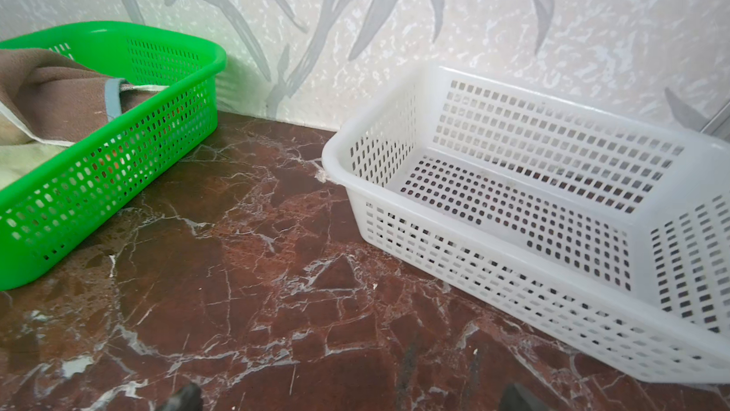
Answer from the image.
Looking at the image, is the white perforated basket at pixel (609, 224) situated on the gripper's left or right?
right
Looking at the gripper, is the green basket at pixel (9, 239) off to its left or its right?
left
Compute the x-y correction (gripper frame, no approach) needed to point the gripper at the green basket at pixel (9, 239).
left 269 mm, down 30 mm
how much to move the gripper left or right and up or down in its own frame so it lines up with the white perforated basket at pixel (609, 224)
right 316 mm, down 73 mm
